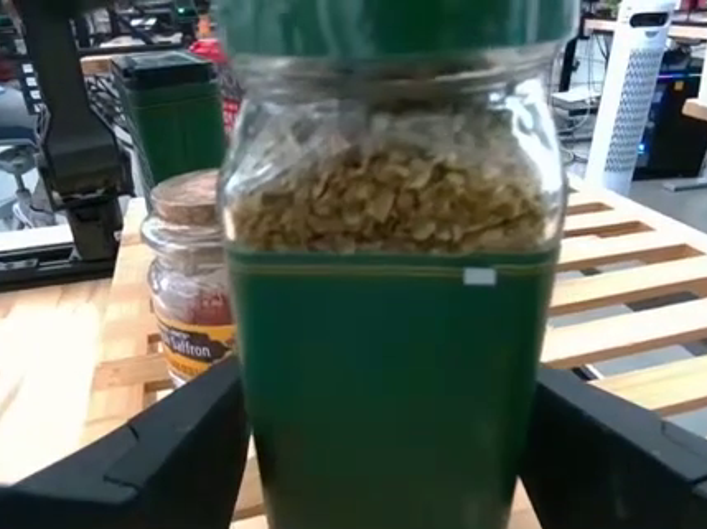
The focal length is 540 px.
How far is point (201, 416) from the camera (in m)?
0.077
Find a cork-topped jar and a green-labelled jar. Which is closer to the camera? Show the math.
Cork-topped jar: at (182, 224), depth ≈ 13.4 cm
Green-labelled jar: at (393, 175), depth ≈ 6.6 cm
Depths: 6.6 < 13.4
Closer: green-labelled jar
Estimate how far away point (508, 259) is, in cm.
6.8
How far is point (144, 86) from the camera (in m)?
0.174
